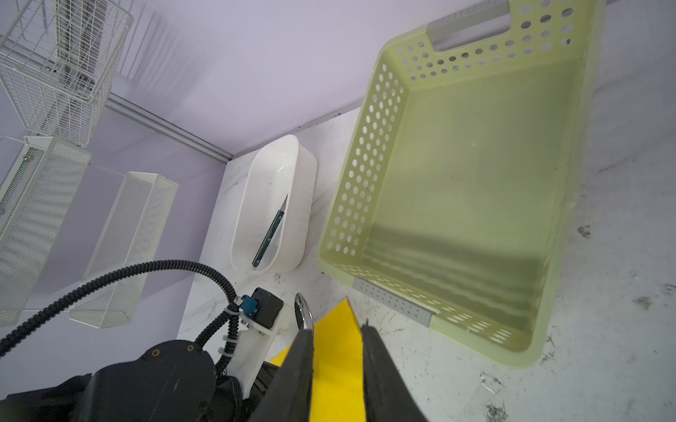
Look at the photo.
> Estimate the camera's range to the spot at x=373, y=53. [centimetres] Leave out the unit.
37.9
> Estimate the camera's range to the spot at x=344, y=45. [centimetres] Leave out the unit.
37.7
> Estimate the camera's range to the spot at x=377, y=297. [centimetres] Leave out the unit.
21.9
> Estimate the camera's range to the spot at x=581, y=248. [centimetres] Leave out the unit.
20.0
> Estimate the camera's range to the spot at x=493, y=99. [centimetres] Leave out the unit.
28.2
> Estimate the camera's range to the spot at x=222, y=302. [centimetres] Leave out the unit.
56.1
